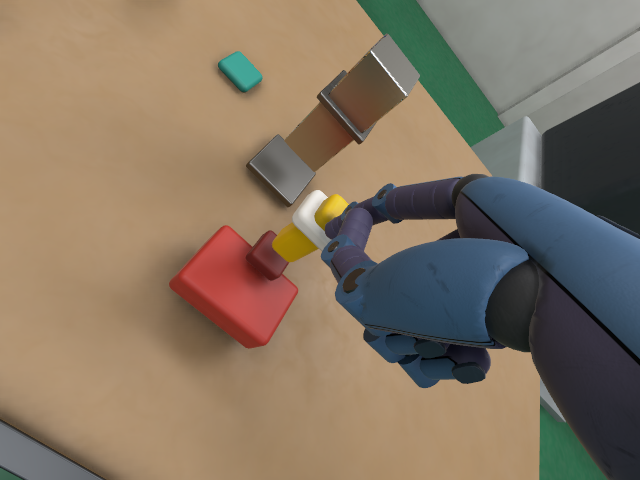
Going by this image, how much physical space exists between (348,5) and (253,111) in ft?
1.483

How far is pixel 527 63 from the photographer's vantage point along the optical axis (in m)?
3.249

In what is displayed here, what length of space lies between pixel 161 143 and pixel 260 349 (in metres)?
0.247

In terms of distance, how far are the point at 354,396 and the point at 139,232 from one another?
11.96 inches

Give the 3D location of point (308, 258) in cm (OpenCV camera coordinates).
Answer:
(-1.5, 2.4, 43.8)

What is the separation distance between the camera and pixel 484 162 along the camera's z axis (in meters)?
2.185

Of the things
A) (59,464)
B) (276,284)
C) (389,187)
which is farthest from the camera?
(276,284)

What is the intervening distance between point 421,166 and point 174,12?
49.2cm

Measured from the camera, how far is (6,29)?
314 mm

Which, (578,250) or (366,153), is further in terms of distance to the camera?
(366,153)

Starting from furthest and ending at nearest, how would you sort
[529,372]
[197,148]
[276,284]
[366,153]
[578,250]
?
[529,372], [366,153], [197,148], [276,284], [578,250]

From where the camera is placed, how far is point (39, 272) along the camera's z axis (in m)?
0.270

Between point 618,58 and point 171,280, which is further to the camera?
point 618,58

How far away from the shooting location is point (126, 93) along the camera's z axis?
363mm

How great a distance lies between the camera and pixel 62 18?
1.143 ft

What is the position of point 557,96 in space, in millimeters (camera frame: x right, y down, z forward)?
(2289, -1383, 3267)

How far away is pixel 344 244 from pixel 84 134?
12.11 inches

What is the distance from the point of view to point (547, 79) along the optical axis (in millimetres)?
3268

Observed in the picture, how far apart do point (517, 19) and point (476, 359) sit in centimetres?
397.7

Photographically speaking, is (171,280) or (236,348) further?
(236,348)

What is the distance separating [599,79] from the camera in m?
3.106

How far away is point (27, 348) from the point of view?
251 millimetres

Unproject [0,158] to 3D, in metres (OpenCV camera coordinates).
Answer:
(-0.263, -0.067, 0.279)
